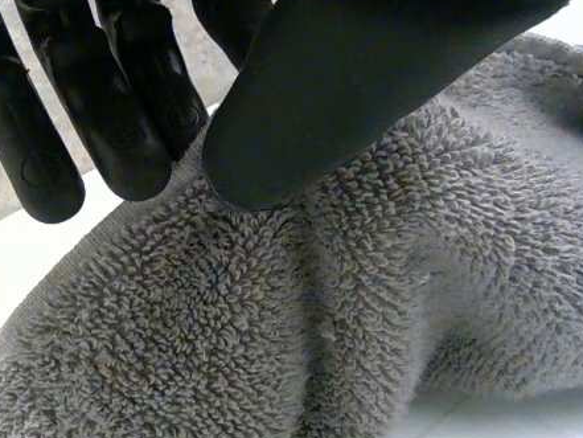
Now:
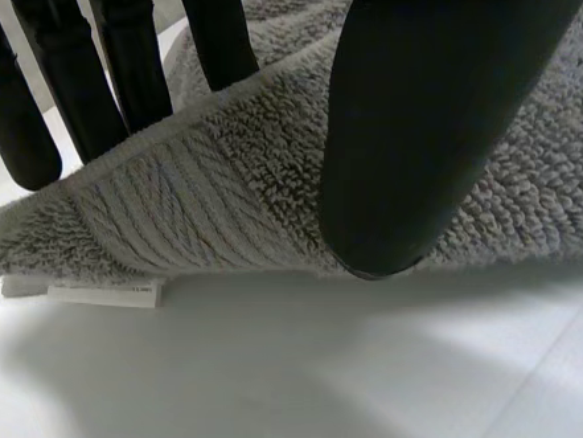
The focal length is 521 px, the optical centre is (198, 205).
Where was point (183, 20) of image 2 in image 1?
hidden
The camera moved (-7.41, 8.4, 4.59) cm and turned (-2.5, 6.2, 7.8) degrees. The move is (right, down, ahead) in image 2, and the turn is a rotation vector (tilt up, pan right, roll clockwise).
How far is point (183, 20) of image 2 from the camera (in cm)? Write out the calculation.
In image 1: hidden, so can't triangulate
Estimated depth ≈ 62.6 cm
